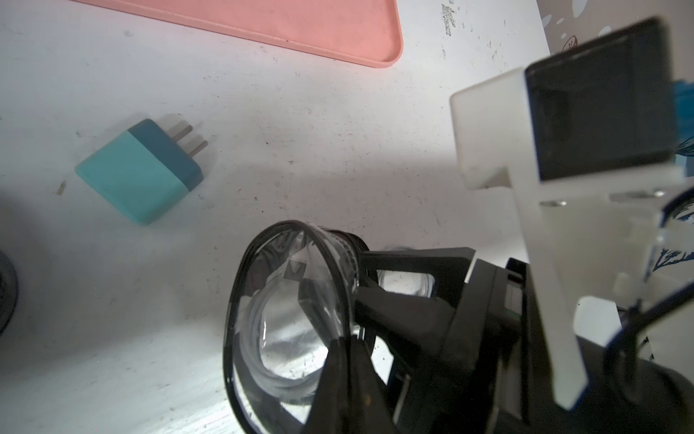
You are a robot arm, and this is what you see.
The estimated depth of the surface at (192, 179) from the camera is 15cm.
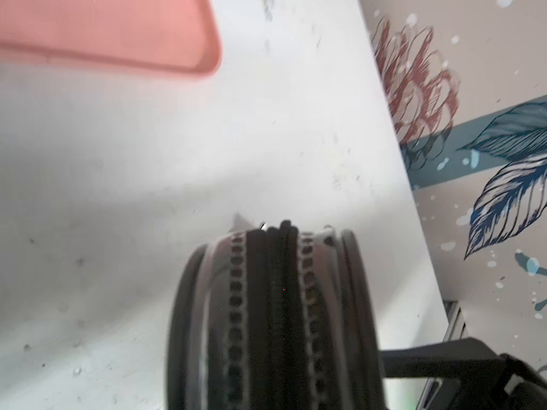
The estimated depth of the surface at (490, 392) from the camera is 16cm.
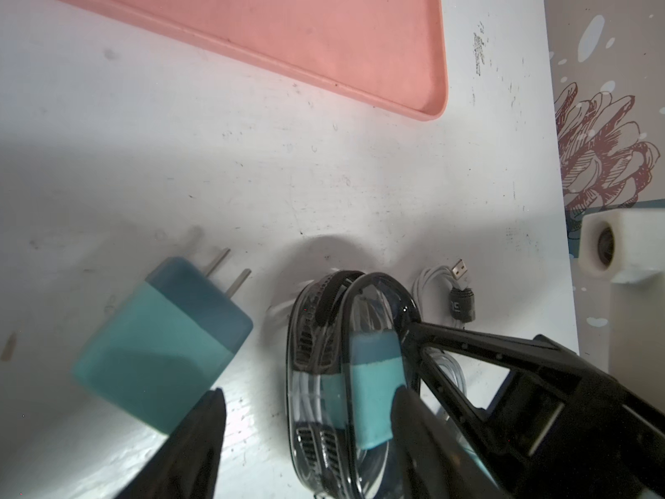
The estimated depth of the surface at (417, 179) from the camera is 24cm.
